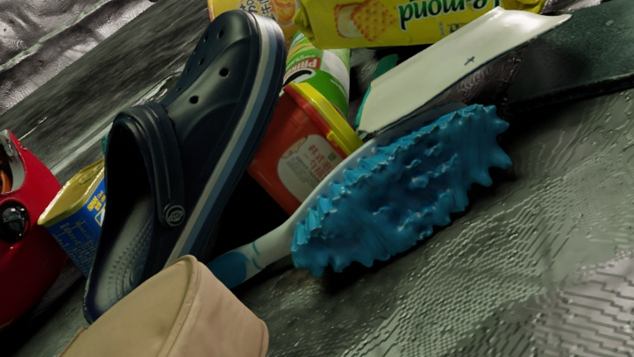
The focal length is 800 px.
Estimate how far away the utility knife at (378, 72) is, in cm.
75.5
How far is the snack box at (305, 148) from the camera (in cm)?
61.8
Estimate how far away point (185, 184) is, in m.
0.532
